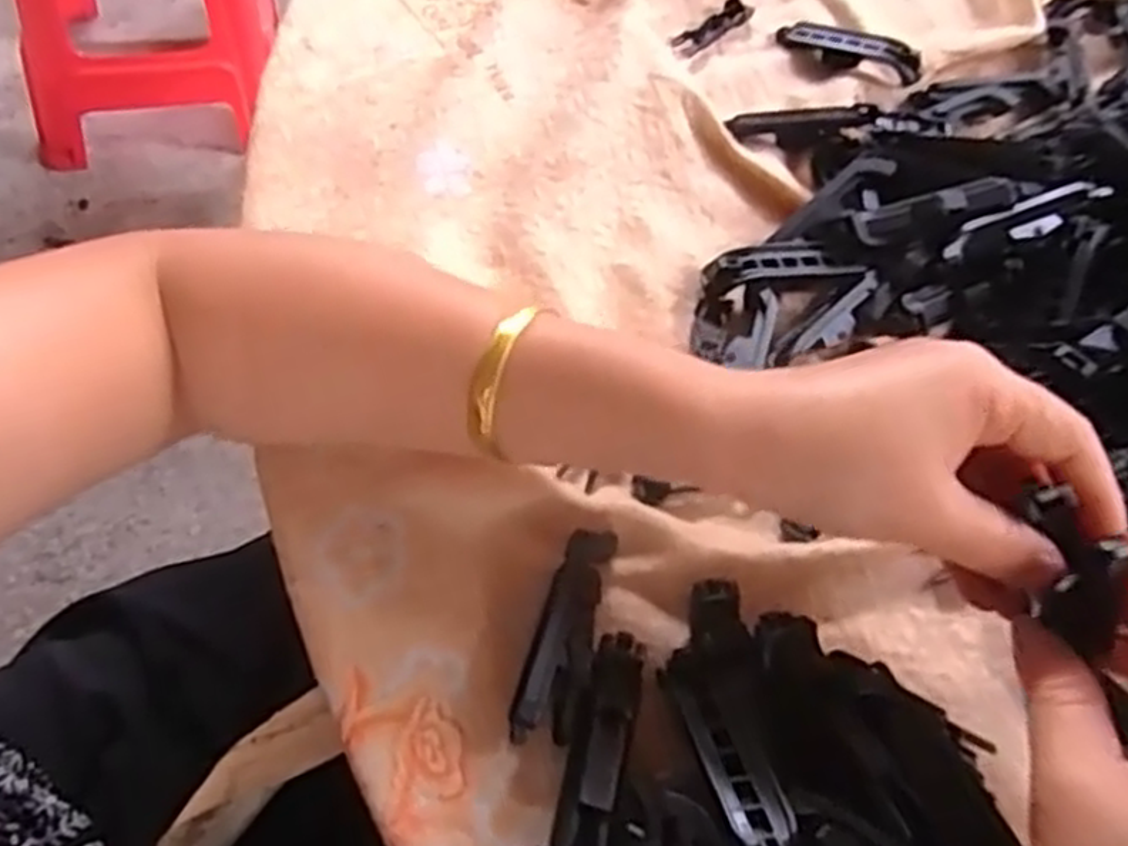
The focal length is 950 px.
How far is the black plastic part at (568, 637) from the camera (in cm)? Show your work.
Opposite edges: (586, 529), (521, 742)
Physical size ~ 7.6 cm
Size in pixels = sqrt((586 - 521)**2 + (742 - 529)**2) = 223 px
Depth = focal length * physical size / size in pixels = 950 * 7.6 / 223 = 32.4 cm
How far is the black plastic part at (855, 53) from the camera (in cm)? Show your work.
Opposite edges: (774, 38), (921, 65)
Physical size ~ 7.8 cm
Size in pixels = sqrt((921 - 774)**2 + (65 - 38)**2) = 149 px
Depth = focal length * physical size / size in pixels = 950 * 7.8 / 149 = 49.7 cm
